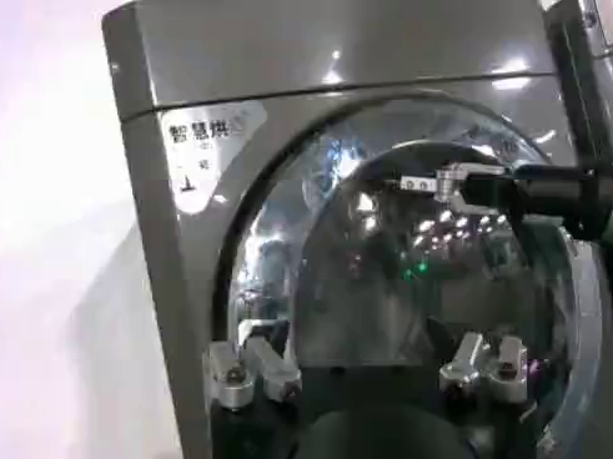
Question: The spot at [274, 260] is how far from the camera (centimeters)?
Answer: 48.6 cm.

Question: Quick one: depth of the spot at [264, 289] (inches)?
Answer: 18.9 in.

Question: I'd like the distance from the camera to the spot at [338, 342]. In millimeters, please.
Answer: 499 mm.

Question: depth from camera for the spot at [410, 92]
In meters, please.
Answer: 0.559 m.

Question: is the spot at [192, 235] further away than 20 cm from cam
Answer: Yep.

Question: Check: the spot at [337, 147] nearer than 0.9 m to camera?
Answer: Yep.

